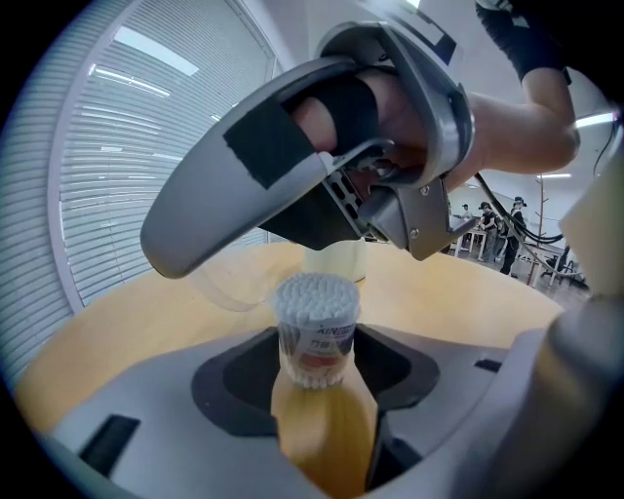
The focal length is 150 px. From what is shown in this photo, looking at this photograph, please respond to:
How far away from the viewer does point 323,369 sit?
0.246ft

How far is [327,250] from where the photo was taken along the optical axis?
9.05 inches

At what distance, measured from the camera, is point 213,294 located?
0.687 ft

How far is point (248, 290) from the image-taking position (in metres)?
0.230

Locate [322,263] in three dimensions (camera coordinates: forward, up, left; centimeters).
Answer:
(23.5, -2.3, -1.1)

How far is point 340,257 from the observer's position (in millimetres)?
232

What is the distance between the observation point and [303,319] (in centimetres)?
6.4

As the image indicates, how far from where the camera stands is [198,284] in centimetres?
23.8

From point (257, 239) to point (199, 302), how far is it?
0.873m

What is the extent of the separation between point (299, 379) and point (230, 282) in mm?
233

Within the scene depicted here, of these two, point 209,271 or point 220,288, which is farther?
point 209,271

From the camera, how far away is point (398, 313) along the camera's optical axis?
0.171 m

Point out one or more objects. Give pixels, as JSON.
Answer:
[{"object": "small clear cotton swab container", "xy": [314, 326]}]

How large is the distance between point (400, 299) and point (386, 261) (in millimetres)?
196

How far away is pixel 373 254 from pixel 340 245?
0.869ft

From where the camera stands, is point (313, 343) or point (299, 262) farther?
point (299, 262)

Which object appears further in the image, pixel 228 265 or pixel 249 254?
pixel 249 254

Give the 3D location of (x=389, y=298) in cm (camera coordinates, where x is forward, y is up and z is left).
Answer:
(20.7, -7.7, -11.5)
